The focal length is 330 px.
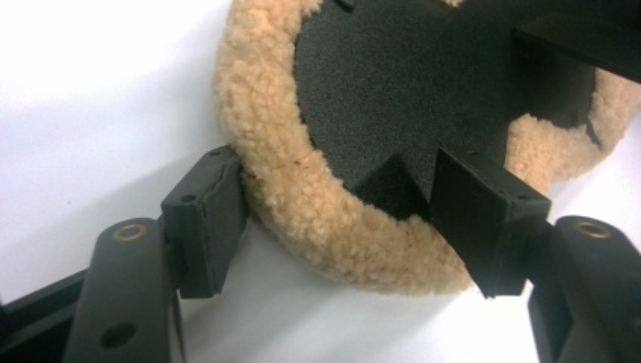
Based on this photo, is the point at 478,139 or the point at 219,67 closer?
the point at 219,67

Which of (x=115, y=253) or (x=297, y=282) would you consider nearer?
(x=115, y=253)

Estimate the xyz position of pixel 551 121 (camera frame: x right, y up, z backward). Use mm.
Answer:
(98, 26, -139)

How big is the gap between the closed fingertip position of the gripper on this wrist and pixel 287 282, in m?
0.042

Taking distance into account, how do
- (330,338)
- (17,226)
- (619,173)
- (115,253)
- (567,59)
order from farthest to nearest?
(619,173) → (567,59) → (330,338) → (17,226) → (115,253)

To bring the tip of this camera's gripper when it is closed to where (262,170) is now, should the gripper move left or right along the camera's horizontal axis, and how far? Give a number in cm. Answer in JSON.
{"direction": "left", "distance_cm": 2.1}

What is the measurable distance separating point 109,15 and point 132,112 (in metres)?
0.037

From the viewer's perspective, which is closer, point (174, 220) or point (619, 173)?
point (174, 220)

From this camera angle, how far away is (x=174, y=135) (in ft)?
0.359

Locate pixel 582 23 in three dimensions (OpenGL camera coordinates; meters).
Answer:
(0.118, 0.072, -0.147)

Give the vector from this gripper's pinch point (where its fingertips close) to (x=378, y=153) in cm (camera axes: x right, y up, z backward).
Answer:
(1.4, 0.4, 0.3)

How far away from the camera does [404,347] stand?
119mm

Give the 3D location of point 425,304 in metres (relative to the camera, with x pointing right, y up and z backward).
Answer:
(0.041, -0.048, -0.127)

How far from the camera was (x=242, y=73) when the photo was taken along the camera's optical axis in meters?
0.090

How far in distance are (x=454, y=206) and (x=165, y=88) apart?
3.96 inches

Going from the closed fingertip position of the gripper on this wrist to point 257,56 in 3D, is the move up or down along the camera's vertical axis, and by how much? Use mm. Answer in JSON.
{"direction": "up", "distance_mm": 30}

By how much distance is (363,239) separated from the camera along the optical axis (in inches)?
3.71

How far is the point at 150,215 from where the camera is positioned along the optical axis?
0.329 feet

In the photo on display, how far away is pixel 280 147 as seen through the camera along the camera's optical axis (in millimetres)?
92

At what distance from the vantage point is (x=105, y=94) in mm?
105

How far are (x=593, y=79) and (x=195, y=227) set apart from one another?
197 mm

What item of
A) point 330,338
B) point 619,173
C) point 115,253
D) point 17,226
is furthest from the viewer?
point 619,173

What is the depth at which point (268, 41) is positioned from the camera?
94mm

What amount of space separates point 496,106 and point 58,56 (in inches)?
6.09

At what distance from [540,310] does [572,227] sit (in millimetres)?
18

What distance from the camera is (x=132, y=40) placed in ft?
0.370
